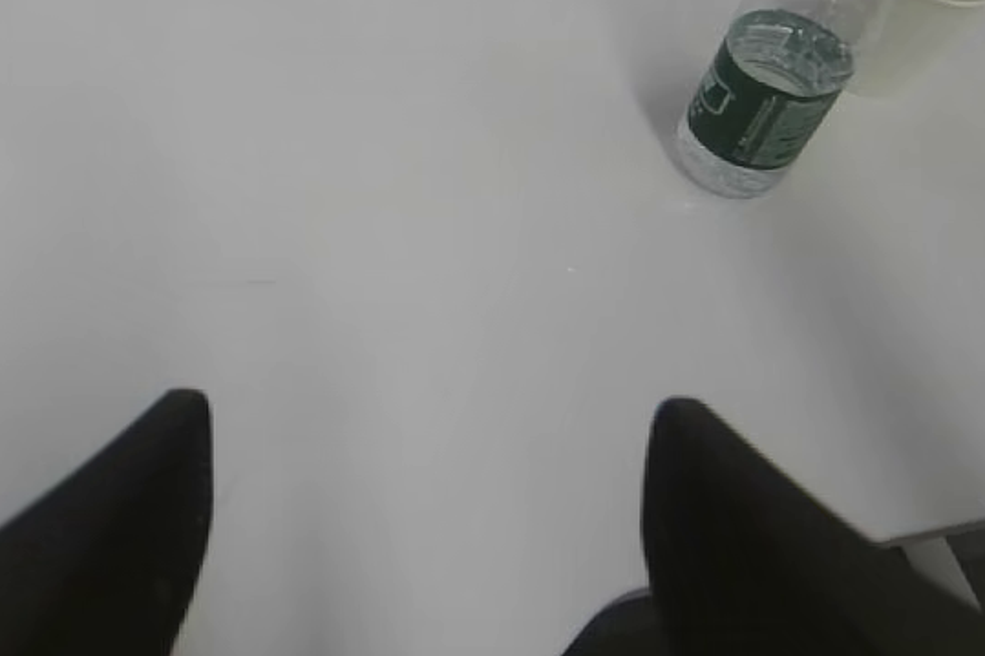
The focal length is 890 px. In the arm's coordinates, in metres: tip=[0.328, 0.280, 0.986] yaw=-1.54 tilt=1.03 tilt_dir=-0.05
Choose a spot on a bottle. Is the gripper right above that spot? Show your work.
Bottle: at (773, 83)
Where the gripper would land: below the image
Offset right in the image ≈ 0.162 m
Offset up in the image ≈ 0.230 m
Image right, in the arm's axes = (cos(yaw), sin(yaw)) = (cos(-1.54), sin(-1.54)) = (0.031, -1.000)
Image up, in the arm's axes = (-sin(yaw), cos(yaw)) = (1.000, 0.031)
Move = offset right · image right + offset up · image up = 0.162 · (0.031, -1.000) + 0.230 · (1.000, 0.031) = (0.235, -0.155) m
Target = tip + move = (0.328, 0.280) + (0.235, -0.155) = (0.563, 0.125) m
Length of the move = √(0.235² + (-0.155)²) = 0.282 m
Lined up (within 0.02 m)? 0.282 ≥ 0.02, so no
